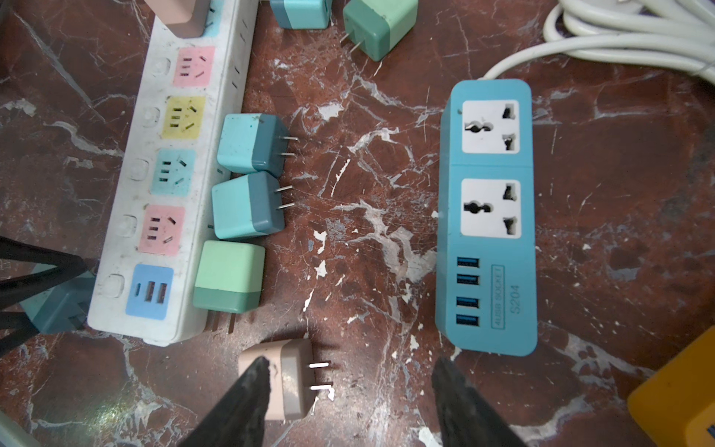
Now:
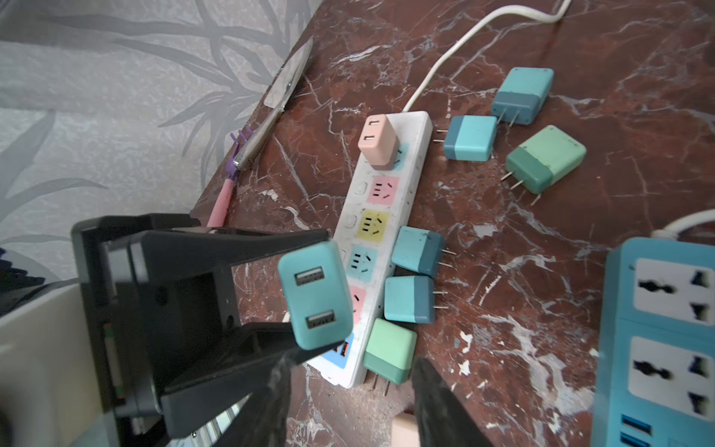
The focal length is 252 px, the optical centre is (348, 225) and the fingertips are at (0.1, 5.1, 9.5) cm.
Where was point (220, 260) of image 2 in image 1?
out of view
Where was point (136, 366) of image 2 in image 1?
out of view
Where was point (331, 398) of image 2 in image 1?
[166, 364]
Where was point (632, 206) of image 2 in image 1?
[458, 65]
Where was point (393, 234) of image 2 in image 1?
[214, 125]
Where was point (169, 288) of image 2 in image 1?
out of view
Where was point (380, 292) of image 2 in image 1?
[205, 206]
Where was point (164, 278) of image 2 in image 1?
out of view
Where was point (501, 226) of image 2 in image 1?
[346, 103]
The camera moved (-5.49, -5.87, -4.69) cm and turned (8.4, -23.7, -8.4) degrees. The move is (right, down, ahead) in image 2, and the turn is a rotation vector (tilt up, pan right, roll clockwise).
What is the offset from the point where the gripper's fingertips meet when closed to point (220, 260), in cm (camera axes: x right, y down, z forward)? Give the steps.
Match in image 1: out of view, so can't triangulate
Depth by eye ≈ 11.4 cm
Right of the camera = (x − centre x) × depth ÷ focal length = (220 − 348) × 11.4 ÷ 252 = -5.8 cm
Down from the camera = (y − centre y) × depth ÷ focal length = (260 − 225) × 11.4 ÷ 252 = 1.6 cm
From the fingertips = (right, down, depth) − fingertips = (-5.8, 1.6, 11.4) − (0.1, 5.1, 9.5) = (-5.9, -3.5, 1.9) cm
Between the fingers? no
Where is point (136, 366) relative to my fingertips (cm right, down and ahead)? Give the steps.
Match in image 1: out of view, so can't triangulate
Depth by eye ≈ 10.4 cm
Right of the camera ≈ -8.8 cm
Down from the camera ≈ 5.5 cm
From the fingertips = (right, down, depth) − fingertips = (-8.8, 5.5, 10.4) − (0.1, 5.1, 9.5) = (-8.9, 0.4, 0.9) cm
Between the fingers? no
